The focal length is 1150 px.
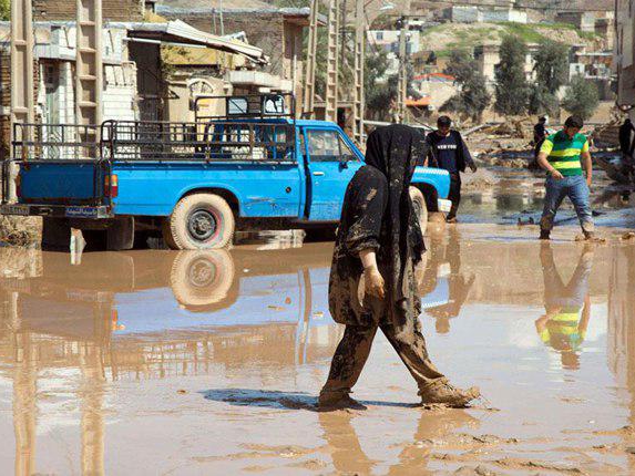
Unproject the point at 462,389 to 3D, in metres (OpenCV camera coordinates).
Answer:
(0.87, 0.91, 6.90)

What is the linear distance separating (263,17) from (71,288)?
111 feet

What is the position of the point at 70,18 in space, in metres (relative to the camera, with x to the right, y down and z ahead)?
(-7.69, -6.84, 35.69)

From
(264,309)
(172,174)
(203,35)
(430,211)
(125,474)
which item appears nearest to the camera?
(125,474)

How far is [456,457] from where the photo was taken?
5552 millimetres

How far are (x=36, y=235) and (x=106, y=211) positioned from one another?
2132mm

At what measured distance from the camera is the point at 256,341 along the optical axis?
8830 millimetres

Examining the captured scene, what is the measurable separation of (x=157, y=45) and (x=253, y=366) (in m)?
26.3

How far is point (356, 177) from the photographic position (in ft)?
20.7

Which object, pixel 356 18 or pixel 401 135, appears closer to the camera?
pixel 401 135

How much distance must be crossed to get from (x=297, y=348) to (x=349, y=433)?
2572 millimetres

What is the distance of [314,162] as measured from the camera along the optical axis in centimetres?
1578

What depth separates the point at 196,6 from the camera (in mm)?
55432

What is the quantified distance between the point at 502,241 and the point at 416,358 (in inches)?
390

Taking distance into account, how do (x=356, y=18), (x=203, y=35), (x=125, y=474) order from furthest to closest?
(x=356, y=18)
(x=203, y=35)
(x=125, y=474)

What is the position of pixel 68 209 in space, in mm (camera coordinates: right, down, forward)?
(-3148, -357, 14483)

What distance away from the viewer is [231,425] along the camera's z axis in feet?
20.1

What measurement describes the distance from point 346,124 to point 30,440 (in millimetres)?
40304

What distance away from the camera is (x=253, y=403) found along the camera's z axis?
6.71m

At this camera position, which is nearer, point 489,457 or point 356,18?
point 489,457

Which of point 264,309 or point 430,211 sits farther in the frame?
point 430,211

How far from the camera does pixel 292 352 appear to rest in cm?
841

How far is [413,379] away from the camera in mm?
7091
